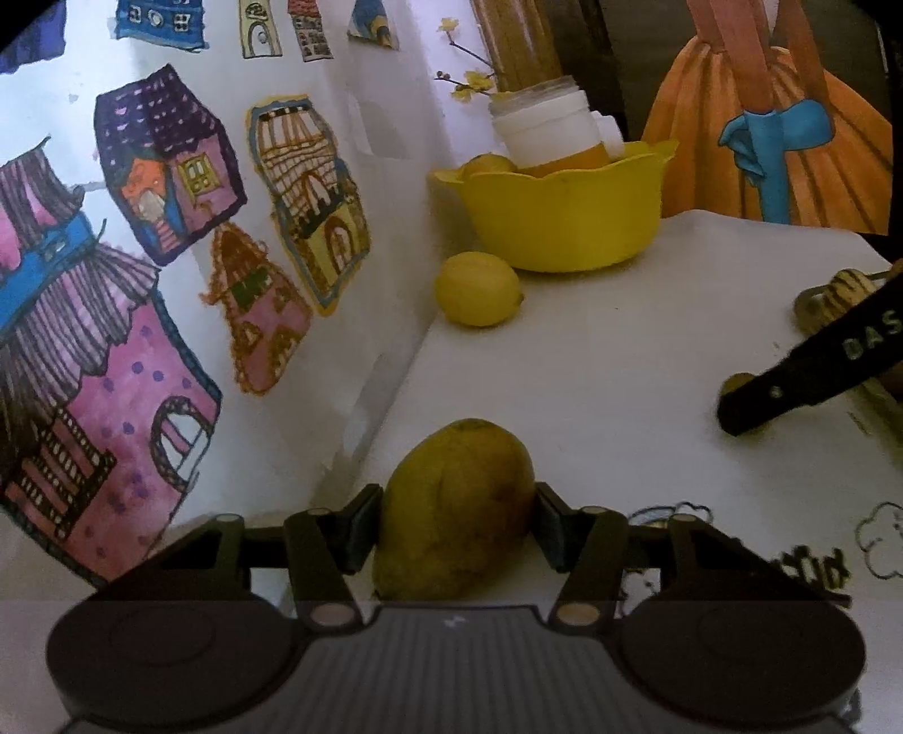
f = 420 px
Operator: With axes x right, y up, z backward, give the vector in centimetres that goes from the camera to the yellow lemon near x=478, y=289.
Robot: 1.6, 6.9, -27.6
